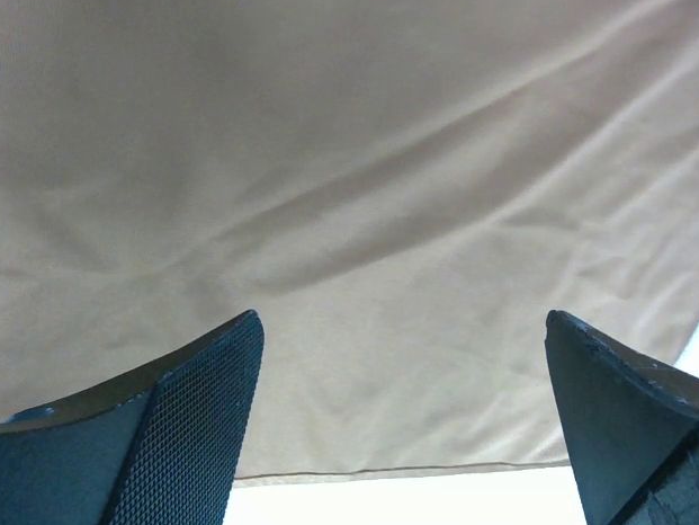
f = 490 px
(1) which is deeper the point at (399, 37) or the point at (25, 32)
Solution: The point at (399, 37)
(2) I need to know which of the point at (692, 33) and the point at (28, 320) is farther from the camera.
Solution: The point at (692, 33)
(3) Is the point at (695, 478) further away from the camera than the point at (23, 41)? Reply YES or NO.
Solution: NO
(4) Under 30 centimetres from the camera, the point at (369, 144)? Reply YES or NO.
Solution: YES
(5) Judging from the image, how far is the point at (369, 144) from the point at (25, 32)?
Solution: Around 12 centimetres
